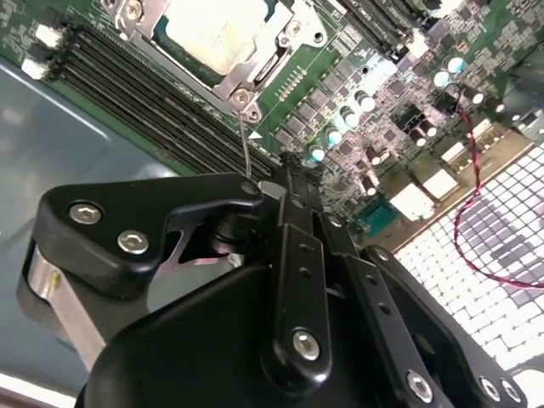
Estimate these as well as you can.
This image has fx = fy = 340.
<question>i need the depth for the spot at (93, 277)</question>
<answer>The spot at (93, 277) has a depth from the camera of 6.9 centimetres.</answer>
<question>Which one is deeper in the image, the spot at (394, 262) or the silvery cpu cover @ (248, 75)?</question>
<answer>Ranking the silvery cpu cover @ (248, 75) and the spot at (394, 262) by depth, the farther comes out as the silvery cpu cover @ (248, 75).</answer>
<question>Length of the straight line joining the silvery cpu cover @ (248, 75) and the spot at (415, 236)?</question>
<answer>The segment joining the silvery cpu cover @ (248, 75) and the spot at (415, 236) has a length of 13.6 centimetres.</answer>
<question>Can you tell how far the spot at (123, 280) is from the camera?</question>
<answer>The spot at (123, 280) is at a depth of 6.8 centimetres.</answer>
